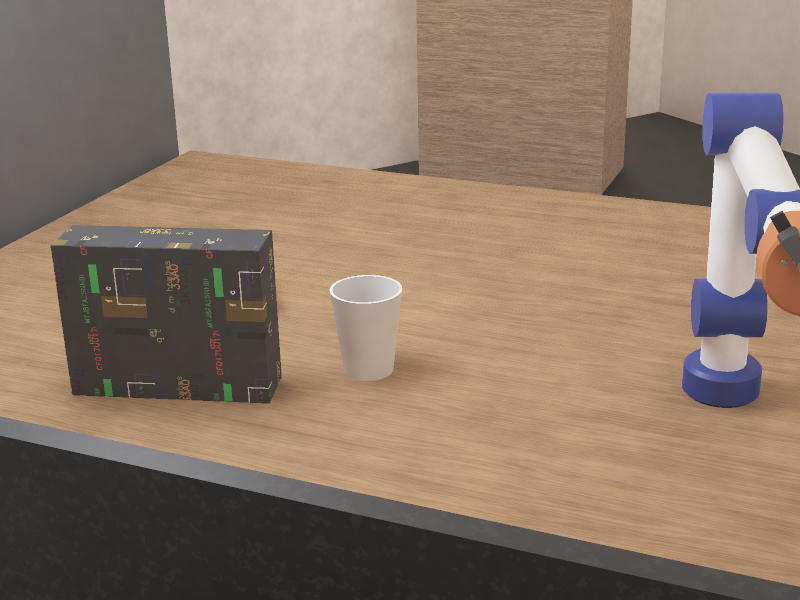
Does the cup at pixel x=367, y=324 sit beyond the 3 feet mark from the camera? Yes or no?
Yes
What's the depth of the box at pixel x=169, y=312 in this frame?
Estimated at 4.1 feet.
If I'm looking through this camera, how far away is the surface at x=2, y=112?
Maybe 5.6 feet.
From the cup at pixel x=367, y=324, how far is the box at pixel x=169, y=312?
Around 0.7 feet.
